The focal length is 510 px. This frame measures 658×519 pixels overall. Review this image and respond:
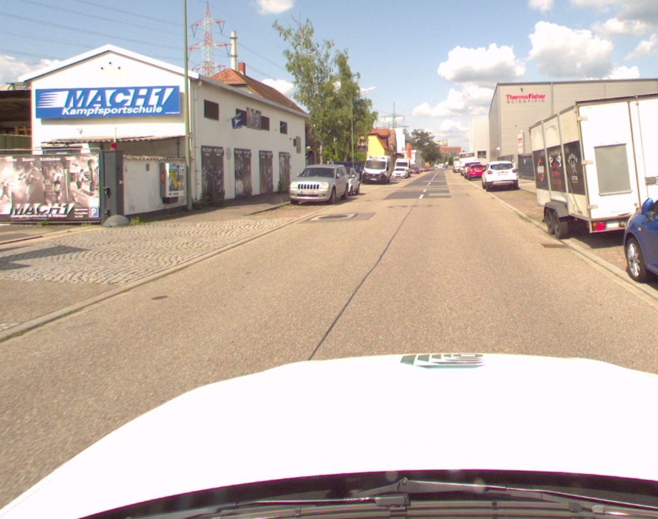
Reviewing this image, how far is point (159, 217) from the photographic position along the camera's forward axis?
1673 centimetres

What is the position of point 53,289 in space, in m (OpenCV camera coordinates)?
(-3.67, 0.30, 8.14)

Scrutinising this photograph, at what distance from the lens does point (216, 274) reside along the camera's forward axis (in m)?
8.88

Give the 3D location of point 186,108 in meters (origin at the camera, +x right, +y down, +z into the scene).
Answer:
(-4.57, -4.98, 17.46)

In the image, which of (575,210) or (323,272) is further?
(575,210)

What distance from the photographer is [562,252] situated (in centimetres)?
855

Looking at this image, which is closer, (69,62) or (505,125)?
(69,62)

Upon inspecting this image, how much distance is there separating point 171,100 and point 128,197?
4486 mm

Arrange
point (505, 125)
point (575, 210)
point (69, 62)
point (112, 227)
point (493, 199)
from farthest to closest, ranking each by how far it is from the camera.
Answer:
point (505, 125) → point (493, 199) → point (69, 62) → point (112, 227) → point (575, 210)

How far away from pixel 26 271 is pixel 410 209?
443 inches

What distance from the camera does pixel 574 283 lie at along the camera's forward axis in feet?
21.1

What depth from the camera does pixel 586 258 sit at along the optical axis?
26.2ft

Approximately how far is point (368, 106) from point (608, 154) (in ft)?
141

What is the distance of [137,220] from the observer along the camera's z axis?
15.2 metres

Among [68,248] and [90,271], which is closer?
[90,271]

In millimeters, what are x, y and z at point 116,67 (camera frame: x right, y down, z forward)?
(-7165, -6585, 18416)

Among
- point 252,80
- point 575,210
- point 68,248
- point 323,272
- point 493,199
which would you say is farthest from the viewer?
point 252,80

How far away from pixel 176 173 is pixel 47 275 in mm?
8845

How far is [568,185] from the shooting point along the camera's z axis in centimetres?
954

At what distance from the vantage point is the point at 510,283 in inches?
256

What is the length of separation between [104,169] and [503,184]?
64.2ft

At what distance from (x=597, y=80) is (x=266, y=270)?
5517cm

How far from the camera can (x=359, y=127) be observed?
5089 cm
